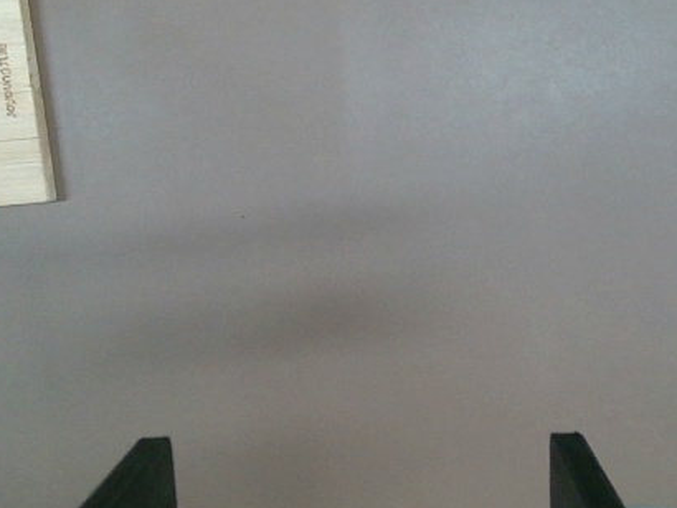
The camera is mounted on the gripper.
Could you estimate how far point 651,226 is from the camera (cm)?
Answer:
58.0 centimeters.
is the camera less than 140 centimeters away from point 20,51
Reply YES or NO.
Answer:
YES.
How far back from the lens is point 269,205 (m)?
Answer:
0.635 meters.
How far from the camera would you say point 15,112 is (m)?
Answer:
0.638 meters.
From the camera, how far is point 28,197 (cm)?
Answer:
65.4 centimeters.
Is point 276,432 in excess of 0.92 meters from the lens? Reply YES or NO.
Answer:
NO.
